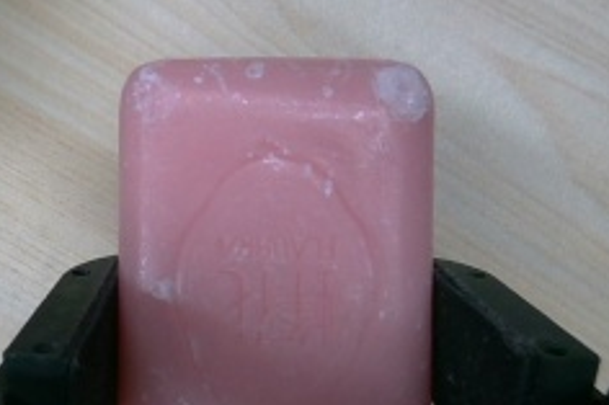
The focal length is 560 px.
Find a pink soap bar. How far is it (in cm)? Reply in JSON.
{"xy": [274, 248], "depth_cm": 8.6}
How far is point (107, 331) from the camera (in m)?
0.085
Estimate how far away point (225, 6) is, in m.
0.145
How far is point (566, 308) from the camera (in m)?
0.143
